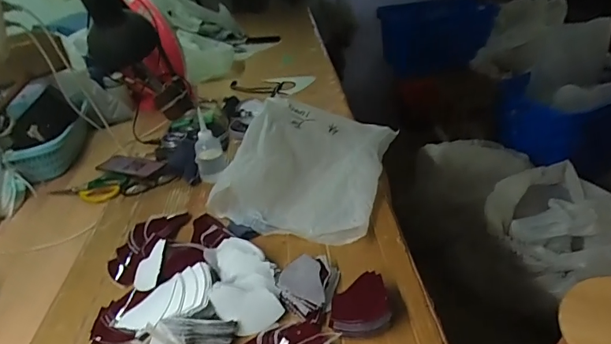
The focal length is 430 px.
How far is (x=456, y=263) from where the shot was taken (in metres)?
1.53

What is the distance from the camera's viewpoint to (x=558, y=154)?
199.0cm

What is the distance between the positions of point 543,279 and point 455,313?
30.1cm

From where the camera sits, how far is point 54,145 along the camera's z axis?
103.7cm

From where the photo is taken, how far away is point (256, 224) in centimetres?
81.8

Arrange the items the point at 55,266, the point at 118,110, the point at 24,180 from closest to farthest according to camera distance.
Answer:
1. the point at 55,266
2. the point at 24,180
3. the point at 118,110

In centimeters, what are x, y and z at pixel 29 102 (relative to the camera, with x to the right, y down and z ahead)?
(-73.1, -18.4, 113.4)

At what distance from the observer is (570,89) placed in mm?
2095

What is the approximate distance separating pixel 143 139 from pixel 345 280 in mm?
757

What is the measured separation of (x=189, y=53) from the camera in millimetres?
1759

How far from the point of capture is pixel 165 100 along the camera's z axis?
1213mm

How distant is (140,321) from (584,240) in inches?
55.09

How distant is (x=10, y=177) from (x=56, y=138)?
0.14 m

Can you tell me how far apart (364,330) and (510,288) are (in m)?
1.05

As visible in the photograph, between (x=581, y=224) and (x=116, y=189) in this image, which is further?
(x=581, y=224)

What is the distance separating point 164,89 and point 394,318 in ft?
2.93

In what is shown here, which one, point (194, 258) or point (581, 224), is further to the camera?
point (581, 224)

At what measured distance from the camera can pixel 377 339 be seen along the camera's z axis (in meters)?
0.59

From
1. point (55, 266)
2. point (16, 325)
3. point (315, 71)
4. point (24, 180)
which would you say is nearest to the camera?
point (16, 325)

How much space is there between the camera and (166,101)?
1219 millimetres

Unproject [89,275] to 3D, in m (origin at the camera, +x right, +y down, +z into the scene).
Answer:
(-0.393, 0.187, 0.778)

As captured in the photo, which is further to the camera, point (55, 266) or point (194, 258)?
point (55, 266)

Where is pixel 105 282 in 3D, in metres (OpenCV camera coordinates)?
(-0.349, 0.193, 0.750)
